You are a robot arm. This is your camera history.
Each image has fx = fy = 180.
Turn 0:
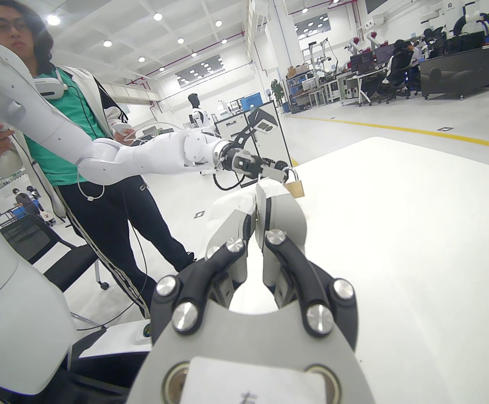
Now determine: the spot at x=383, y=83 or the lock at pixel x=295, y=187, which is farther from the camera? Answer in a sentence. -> Ranking the spot at x=383, y=83 and the lock at pixel x=295, y=187 by depth, the farther comes out as the spot at x=383, y=83.
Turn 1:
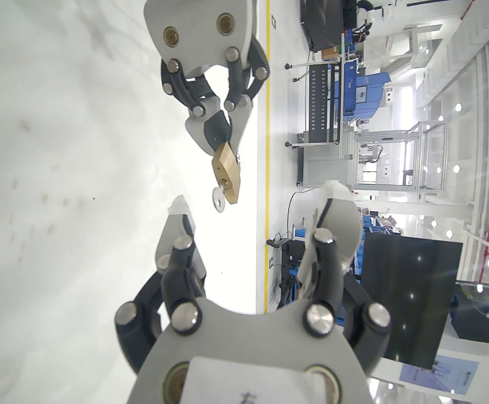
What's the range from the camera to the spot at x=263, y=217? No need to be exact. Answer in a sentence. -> Looking through the camera, the spot at x=263, y=217 is about 7ft away.
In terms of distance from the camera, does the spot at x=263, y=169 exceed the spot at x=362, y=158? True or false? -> False
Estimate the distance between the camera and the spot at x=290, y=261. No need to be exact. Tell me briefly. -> From the lens, the spot at x=290, y=261 is about 8ft away.
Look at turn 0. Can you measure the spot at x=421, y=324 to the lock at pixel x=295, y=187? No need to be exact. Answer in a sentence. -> The distance from the spot at x=421, y=324 to the lock at pixel x=295, y=187 is 1ft.
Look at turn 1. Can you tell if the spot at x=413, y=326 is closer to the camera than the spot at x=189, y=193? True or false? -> False
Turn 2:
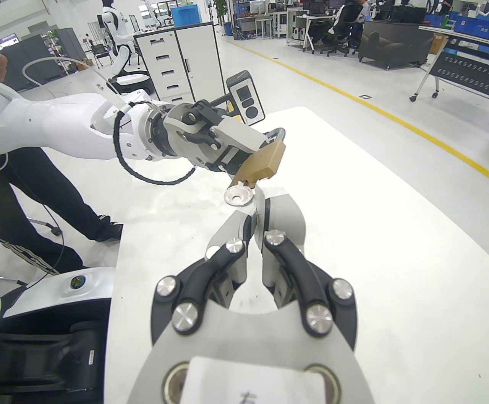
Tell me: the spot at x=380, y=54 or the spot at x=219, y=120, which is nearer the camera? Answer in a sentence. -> Out of the spot at x=380, y=54 and the spot at x=219, y=120, closest to the camera is the spot at x=219, y=120.
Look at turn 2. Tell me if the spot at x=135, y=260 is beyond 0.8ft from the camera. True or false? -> True
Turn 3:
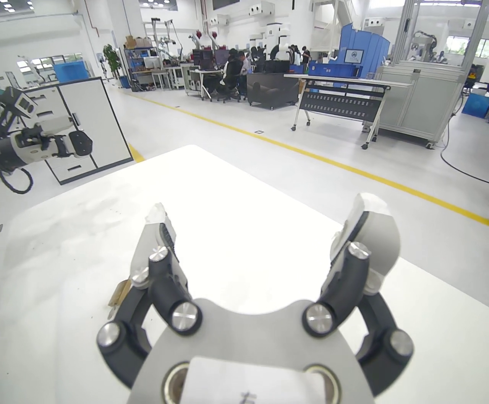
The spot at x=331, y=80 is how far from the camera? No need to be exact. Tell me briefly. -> Measured from the camera, the spot at x=331, y=80 is 7ft away.
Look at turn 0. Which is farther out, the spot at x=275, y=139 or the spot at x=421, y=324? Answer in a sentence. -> When the spot at x=275, y=139 and the spot at x=421, y=324 are compared by camera distance, the farther is the spot at x=275, y=139.
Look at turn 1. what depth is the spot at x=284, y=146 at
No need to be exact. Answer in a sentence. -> In camera coordinates, the spot at x=284, y=146 has a depth of 9ft.
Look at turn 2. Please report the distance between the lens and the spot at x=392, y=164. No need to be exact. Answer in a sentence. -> The distance from the camera to the spot at x=392, y=164 comes out to 5ft.
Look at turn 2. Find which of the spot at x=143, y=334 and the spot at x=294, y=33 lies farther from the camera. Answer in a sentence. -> Depth comparison of the spot at x=143, y=334 and the spot at x=294, y=33: the farther is the spot at x=294, y=33.
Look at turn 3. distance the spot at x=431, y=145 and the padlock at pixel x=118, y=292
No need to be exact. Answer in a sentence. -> The segment joining the spot at x=431, y=145 and the padlock at pixel x=118, y=292 has a length of 11ft.
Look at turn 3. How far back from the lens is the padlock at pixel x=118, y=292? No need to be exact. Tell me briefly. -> The depth of the padlock at pixel x=118, y=292 is 1ft.
